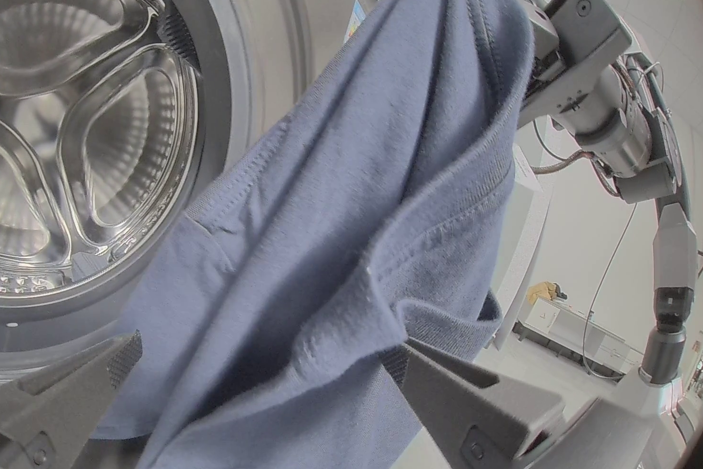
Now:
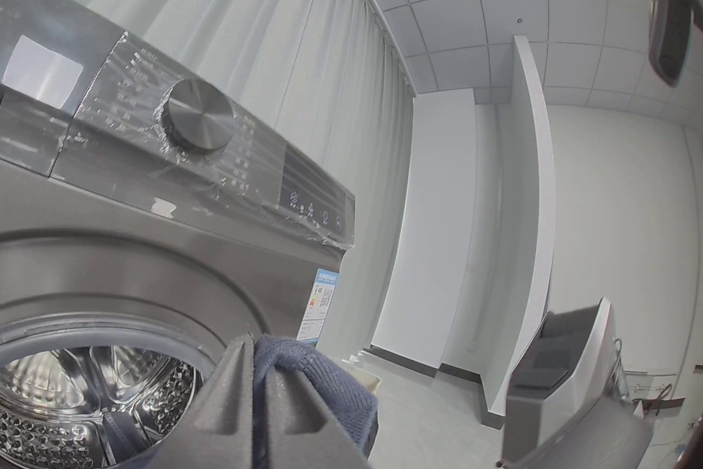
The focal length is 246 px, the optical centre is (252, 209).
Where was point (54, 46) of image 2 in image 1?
out of view
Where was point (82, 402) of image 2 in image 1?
[45, 238]
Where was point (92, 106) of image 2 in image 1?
out of view
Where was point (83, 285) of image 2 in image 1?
out of view
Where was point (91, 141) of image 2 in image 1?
out of view
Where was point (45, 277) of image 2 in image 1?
out of view
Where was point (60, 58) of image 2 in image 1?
out of view
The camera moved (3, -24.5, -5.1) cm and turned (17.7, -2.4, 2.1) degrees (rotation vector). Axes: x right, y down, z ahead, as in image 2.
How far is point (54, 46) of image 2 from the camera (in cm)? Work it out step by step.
In image 1: out of view, so can't triangulate
Estimated depth ≈ 11.3 cm
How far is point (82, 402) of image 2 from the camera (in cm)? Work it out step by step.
In image 1: (45, 238)
Lens distortion: too large to triangulate
Estimated depth ≈ 37.0 cm
